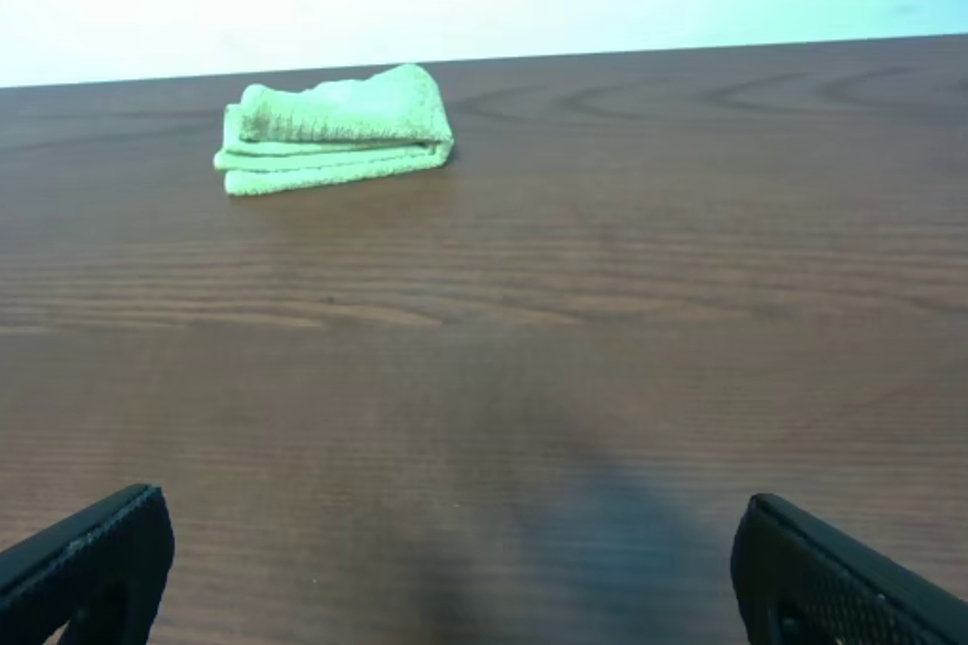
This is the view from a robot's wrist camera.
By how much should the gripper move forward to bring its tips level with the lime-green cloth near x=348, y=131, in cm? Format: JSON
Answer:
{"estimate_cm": 35.6}
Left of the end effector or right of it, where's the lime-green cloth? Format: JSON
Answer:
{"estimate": "left"}
